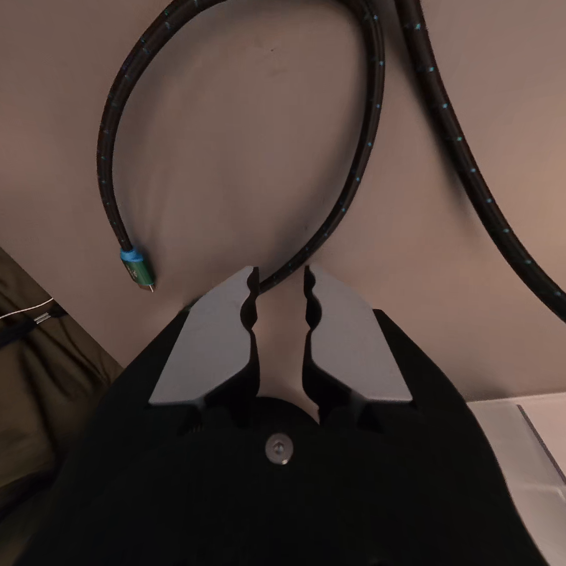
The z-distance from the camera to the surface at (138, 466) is 0.048 metres.
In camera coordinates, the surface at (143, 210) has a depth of 0.170 metres.
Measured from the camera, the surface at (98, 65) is 0.134 metres away.
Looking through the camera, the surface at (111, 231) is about 0.189 metres away.
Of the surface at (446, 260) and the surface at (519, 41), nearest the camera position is the surface at (519, 41).
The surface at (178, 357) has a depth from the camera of 0.075 metres.
